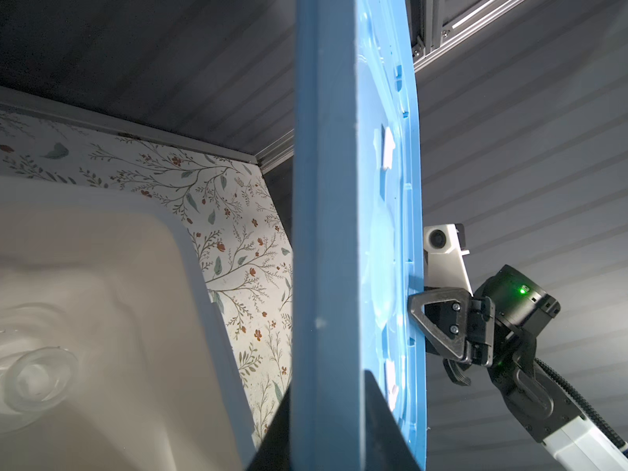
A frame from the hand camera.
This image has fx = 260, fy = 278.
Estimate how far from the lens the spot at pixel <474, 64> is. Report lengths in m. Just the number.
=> 0.502
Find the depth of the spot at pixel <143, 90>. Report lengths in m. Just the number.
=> 0.380
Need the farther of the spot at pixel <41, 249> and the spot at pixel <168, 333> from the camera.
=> spot at pixel <168, 333>
